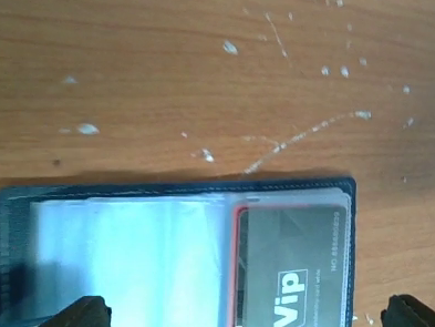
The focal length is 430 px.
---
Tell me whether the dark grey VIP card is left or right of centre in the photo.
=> right
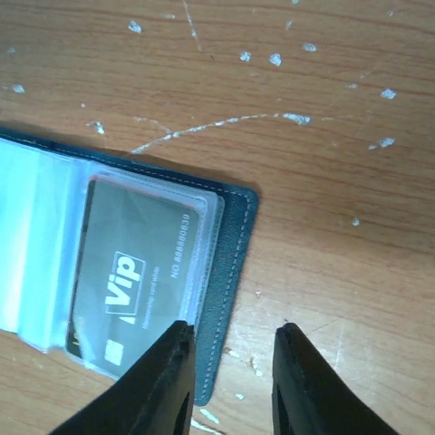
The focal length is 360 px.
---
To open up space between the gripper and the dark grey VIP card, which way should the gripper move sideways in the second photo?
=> right
